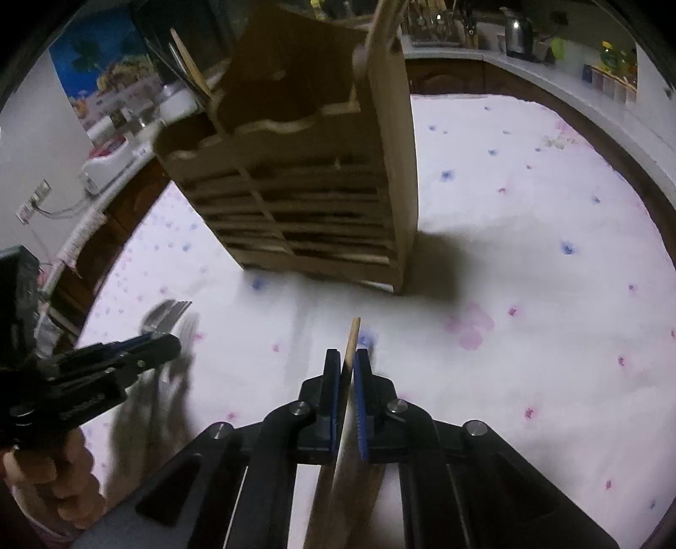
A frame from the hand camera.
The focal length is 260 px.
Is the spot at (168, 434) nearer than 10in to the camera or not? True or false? true
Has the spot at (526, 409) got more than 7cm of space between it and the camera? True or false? true
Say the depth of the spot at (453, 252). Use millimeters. 174mm
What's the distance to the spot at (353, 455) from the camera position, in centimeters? 11.8cm
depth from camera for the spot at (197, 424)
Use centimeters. 14.7cm
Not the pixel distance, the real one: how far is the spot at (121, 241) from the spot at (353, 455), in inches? 45.3in
